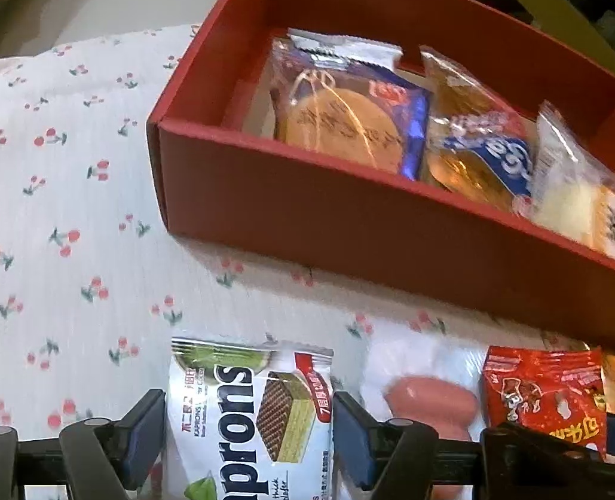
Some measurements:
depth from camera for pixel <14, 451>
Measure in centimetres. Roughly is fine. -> Approximately 7 centimetres.
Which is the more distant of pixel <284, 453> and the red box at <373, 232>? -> I think the red box at <373, 232>.
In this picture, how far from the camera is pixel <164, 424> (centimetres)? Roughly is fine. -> Pixel <164, 424> sits about 13 centimetres away.
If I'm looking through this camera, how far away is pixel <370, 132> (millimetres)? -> Pixel <370, 132> sits about 181 millimetres away.
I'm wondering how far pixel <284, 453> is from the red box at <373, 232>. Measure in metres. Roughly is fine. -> I get 0.09 metres.
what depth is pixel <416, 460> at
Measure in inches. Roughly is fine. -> Looks like 3 inches.
